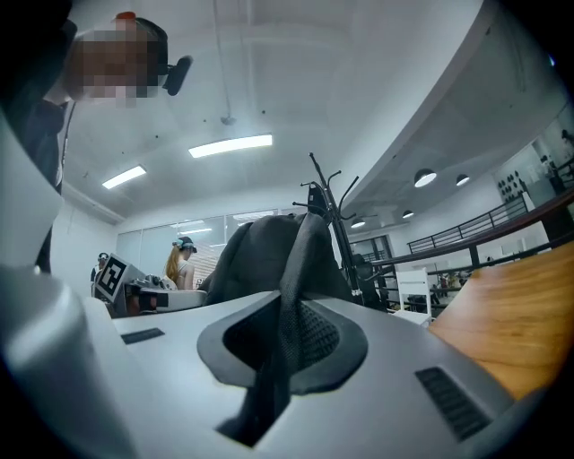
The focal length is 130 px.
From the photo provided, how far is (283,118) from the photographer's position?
205.9cm

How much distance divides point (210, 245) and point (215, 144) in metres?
1.773

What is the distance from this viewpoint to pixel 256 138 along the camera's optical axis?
1.586m

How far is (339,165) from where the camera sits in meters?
2.282

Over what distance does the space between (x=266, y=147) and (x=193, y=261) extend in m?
2.637

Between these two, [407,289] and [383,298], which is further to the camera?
[383,298]

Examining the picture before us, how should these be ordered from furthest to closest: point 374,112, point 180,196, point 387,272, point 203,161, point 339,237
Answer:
point 387,272, point 180,196, point 203,161, point 374,112, point 339,237

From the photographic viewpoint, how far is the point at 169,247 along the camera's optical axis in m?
2.258

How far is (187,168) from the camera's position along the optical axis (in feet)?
7.595

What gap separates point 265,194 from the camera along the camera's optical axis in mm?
2851

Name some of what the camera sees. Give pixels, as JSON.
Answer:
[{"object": "backpack", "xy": [256, 255]}]

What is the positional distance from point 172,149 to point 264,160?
1889 millimetres

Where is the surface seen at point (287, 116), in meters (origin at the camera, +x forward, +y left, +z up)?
(2.038, 0.027, 1.960)

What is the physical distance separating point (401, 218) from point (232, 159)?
6116mm

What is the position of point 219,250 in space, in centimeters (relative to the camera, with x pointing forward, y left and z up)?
(237.2, 131.0, -45.2)

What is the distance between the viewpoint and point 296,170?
2940 millimetres

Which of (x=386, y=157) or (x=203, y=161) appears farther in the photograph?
(x=203, y=161)

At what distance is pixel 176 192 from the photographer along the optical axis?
2.596 meters
